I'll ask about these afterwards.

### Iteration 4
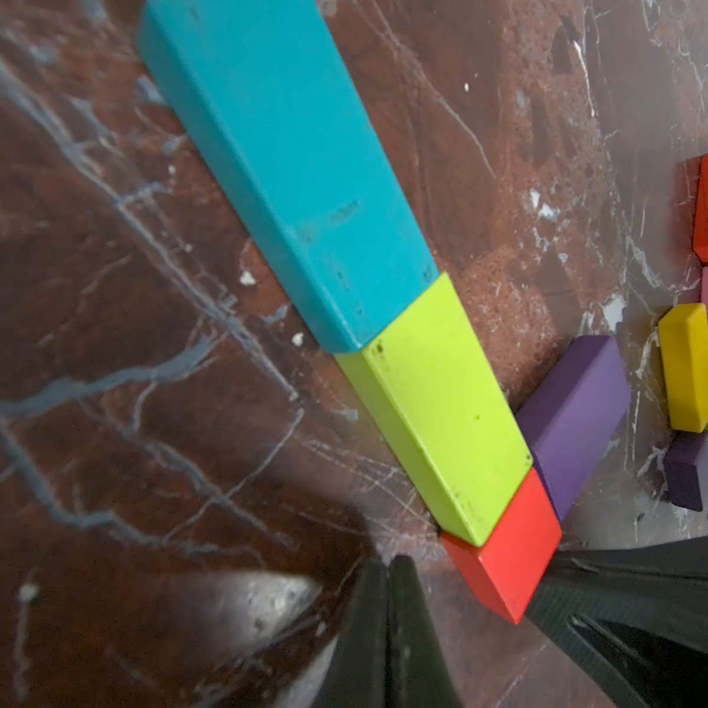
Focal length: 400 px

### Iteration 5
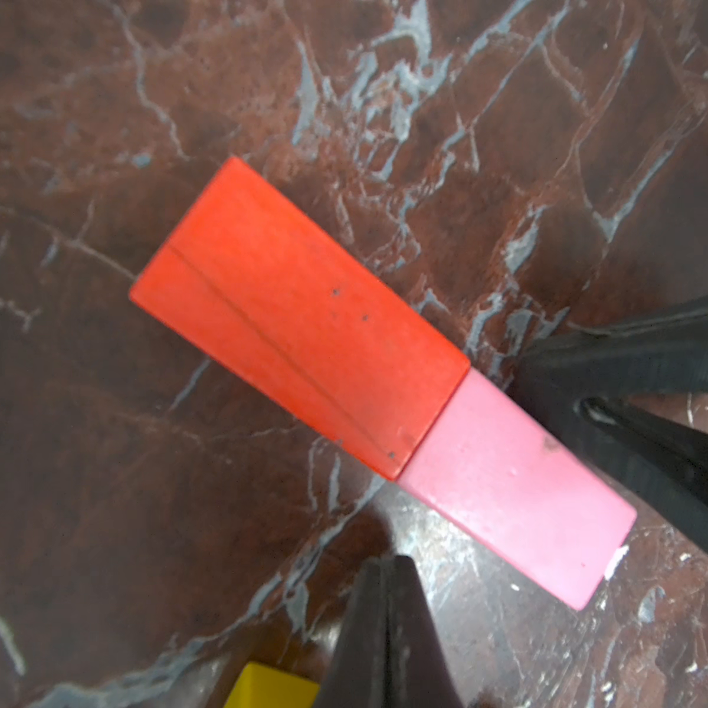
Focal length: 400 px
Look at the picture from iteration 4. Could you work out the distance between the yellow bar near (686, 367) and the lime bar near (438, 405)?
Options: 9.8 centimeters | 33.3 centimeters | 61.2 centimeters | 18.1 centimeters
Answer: 18.1 centimeters
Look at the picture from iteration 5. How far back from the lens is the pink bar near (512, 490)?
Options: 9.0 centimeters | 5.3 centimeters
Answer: 9.0 centimeters
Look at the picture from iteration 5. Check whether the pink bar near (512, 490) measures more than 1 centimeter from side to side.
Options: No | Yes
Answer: Yes
